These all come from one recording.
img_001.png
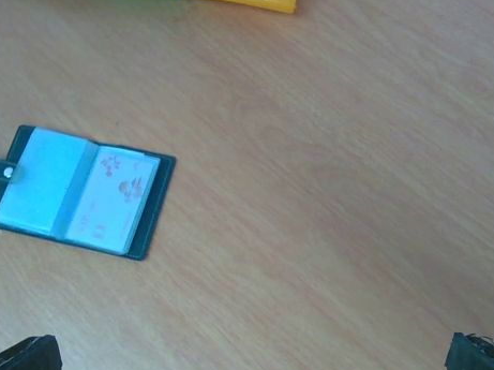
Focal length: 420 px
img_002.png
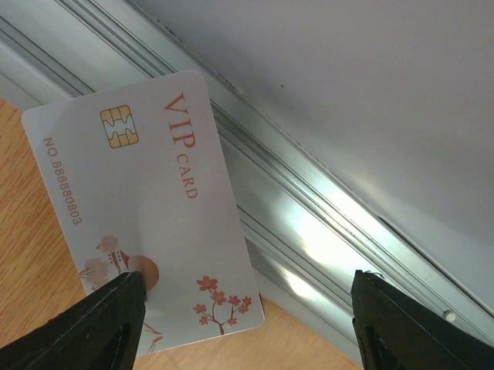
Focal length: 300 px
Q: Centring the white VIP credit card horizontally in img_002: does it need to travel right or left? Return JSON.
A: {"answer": "right"}
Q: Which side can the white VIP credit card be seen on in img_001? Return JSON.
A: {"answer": "left"}
